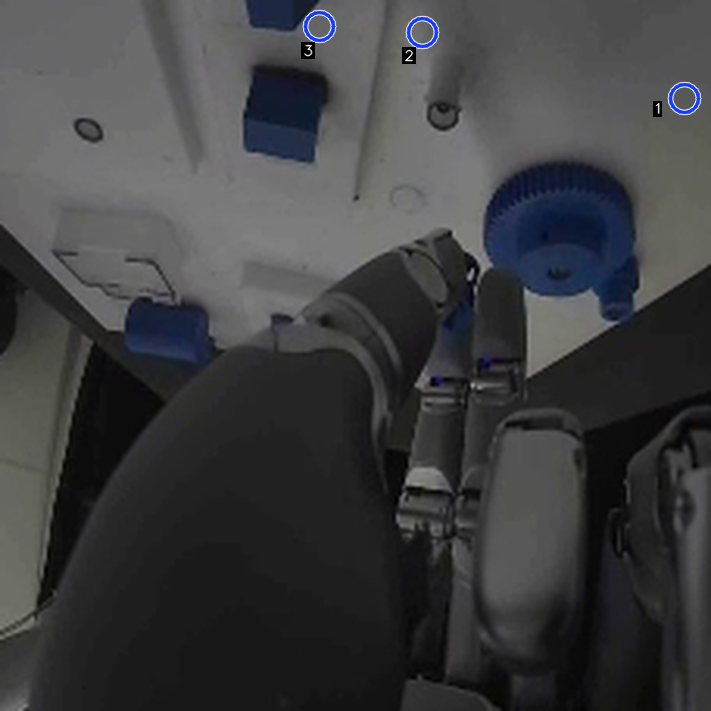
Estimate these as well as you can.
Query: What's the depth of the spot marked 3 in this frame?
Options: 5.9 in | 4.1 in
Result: 4.1 in
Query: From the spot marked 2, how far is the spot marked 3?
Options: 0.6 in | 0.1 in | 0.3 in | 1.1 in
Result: 1.1 in
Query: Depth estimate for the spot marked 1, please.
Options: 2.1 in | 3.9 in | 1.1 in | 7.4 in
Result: 3.9 in
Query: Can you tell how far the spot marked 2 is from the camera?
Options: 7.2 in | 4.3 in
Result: 4.3 in
